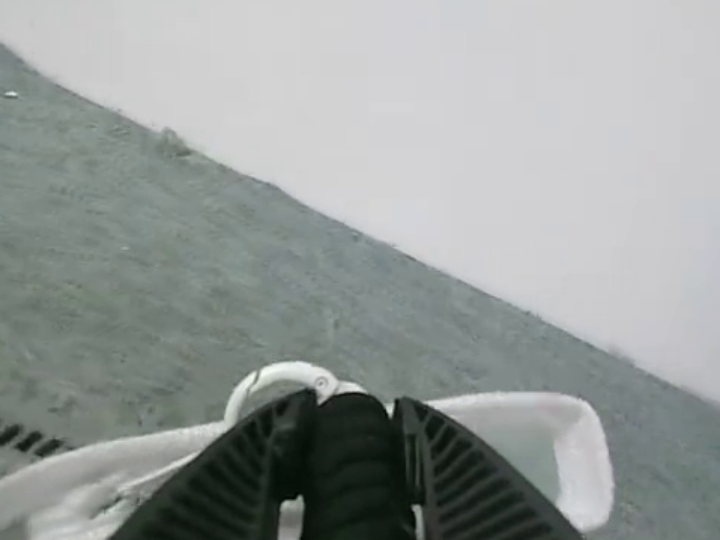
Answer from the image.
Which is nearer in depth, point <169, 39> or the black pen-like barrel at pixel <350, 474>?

The black pen-like barrel at pixel <350, 474>

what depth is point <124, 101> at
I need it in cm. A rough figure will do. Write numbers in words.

Fifty-seven centimetres

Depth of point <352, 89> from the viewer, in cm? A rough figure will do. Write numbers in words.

Forty-six centimetres

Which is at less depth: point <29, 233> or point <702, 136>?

Point <702, 136>

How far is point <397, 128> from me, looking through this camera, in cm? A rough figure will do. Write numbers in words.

Forty-six centimetres

